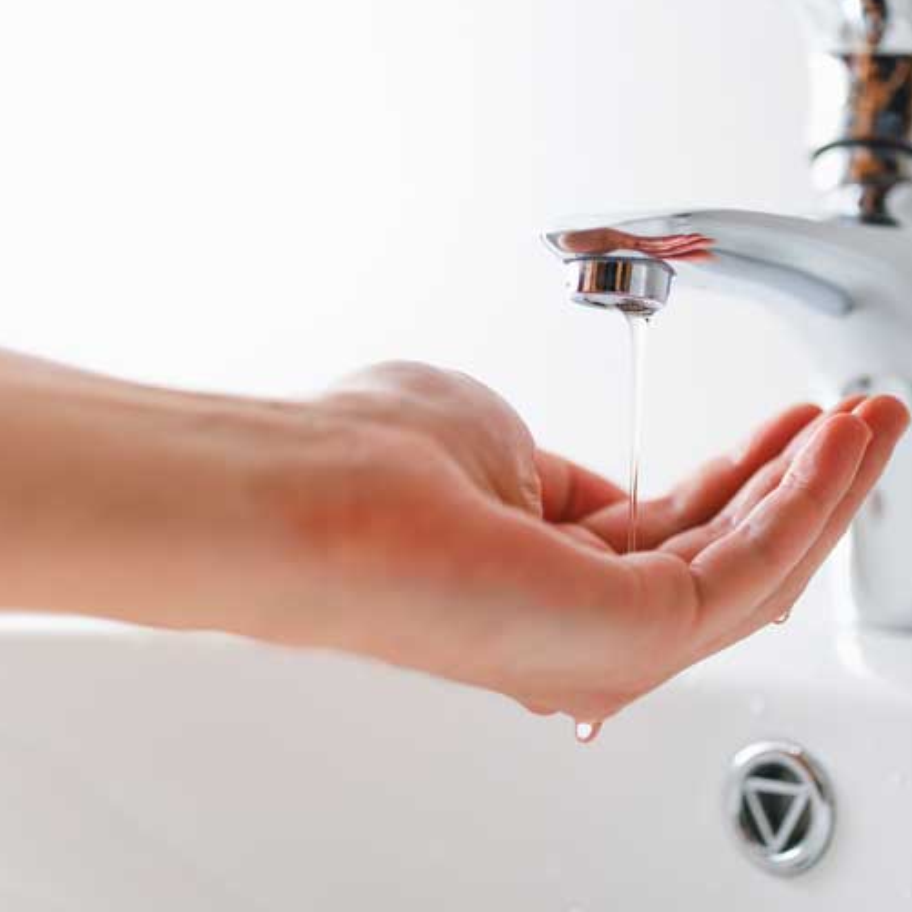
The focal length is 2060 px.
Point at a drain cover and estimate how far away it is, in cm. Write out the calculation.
Position in the image: (780, 807)
Edge pixels: (760, 741), (800, 872)
Apparent size = √((800 - 760)² + (872 - 741)²) = 137 px
Real size ≈ 2.9 cm
Distance = focal length × real size / apparent size = 2060 × 2.9 / 137 = 43.6 cm
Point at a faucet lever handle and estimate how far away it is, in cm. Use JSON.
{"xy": [858, 37], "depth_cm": 44.1}
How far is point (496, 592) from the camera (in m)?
0.326
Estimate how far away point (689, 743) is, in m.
0.442
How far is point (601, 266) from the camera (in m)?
0.381
